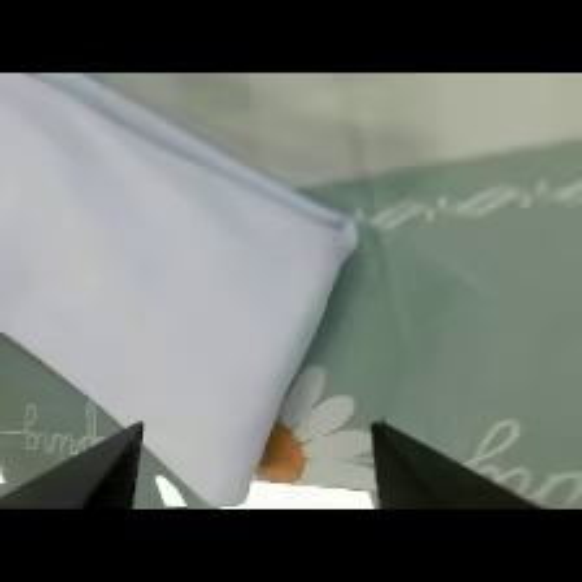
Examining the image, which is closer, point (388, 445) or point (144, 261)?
point (388, 445)

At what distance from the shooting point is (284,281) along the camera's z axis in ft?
0.918

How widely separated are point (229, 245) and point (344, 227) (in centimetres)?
6.0

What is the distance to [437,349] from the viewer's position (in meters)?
0.247

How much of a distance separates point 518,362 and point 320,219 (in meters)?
0.101

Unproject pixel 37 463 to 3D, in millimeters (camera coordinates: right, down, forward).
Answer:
(-163, 106, 452)

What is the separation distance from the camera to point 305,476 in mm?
304

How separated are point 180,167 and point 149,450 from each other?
17.4 cm

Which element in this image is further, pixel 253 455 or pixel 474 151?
pixel 253 455

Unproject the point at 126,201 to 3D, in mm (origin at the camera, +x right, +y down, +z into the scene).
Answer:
(-68, -66, 322)

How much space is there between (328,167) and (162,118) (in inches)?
3.70

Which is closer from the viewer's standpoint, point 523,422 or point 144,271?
point 523,422

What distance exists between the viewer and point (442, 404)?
251mm

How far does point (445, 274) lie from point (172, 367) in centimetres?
16.2

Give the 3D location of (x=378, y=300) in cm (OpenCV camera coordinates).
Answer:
(5.4, -1.1, 25.8)

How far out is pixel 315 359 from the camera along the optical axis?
284 millimetres

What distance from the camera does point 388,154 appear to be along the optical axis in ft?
0.798

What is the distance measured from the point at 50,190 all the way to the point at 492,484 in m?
0.296

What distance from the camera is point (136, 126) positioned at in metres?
0.307

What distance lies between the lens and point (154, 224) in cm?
31.5

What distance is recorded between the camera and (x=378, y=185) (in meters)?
0.248
